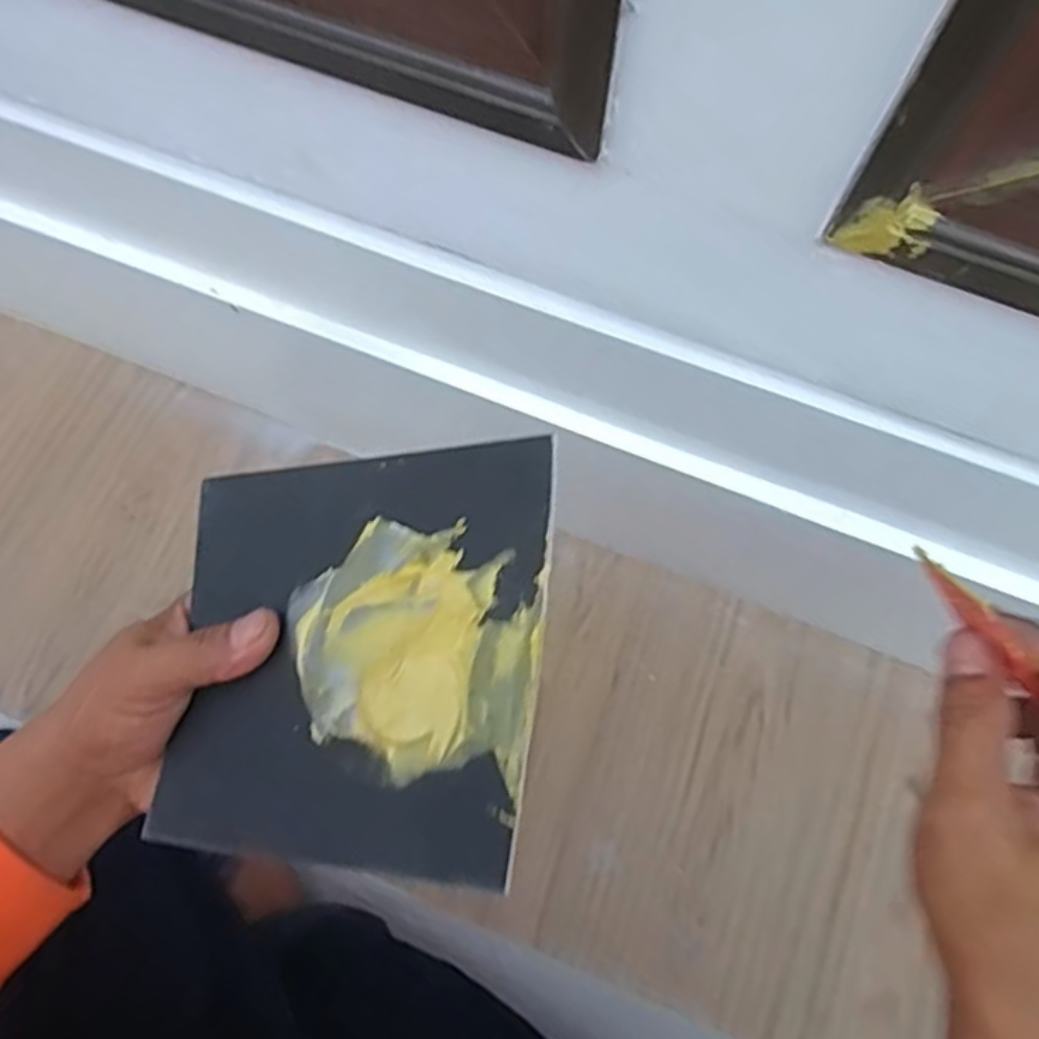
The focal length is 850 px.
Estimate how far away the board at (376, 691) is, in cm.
32.1
